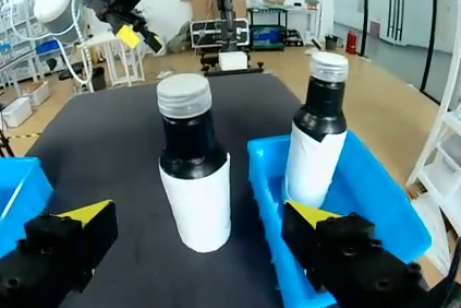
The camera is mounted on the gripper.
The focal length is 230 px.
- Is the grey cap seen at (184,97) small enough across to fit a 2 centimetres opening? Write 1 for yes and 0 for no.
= 0
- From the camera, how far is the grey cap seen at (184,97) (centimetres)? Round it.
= 16
